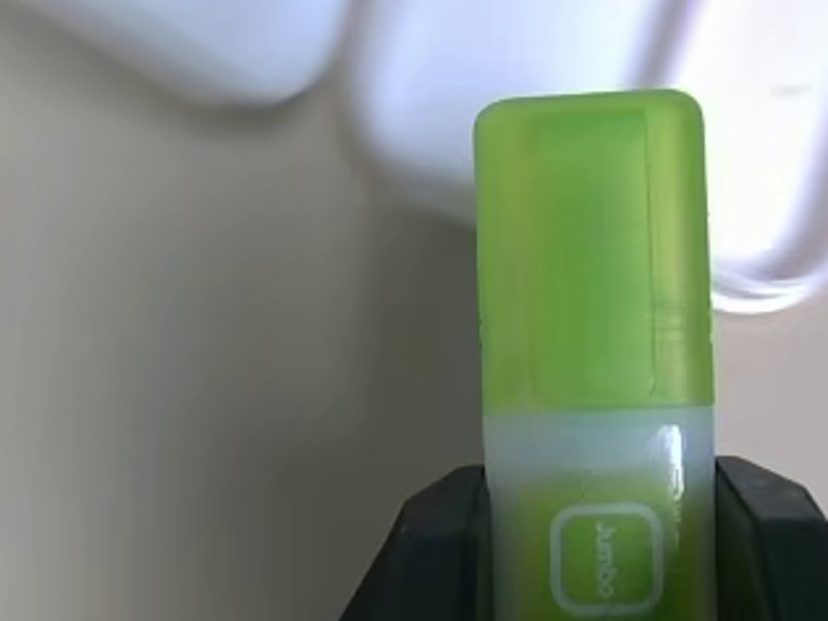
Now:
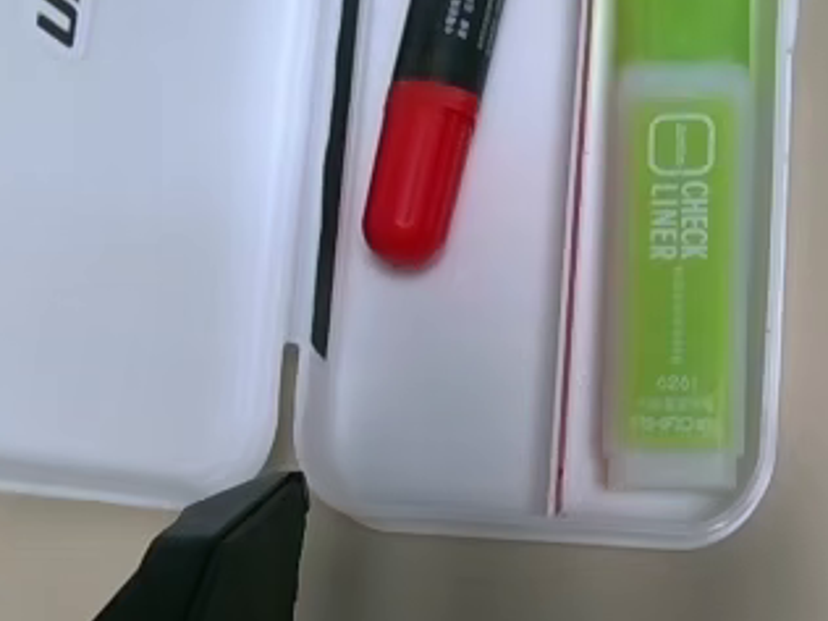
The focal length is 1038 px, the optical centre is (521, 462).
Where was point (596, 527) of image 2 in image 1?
hidden
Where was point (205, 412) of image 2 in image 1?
out of view
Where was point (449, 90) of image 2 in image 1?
out of view
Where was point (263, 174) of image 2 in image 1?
out of view
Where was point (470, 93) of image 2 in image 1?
out of view
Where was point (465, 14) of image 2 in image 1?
out of view
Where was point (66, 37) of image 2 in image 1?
out of view
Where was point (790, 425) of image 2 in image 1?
out of view
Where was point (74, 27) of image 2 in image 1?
out of view
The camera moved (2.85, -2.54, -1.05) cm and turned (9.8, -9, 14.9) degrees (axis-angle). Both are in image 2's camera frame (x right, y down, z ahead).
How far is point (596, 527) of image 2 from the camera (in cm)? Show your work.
In image 1: hidden, so can't triangulate
Depth by eye ≈ 18.9 cm
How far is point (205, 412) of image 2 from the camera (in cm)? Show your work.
In image 1: out of view, so can't triangulate
Depth by eye ≈ 18.1 cm
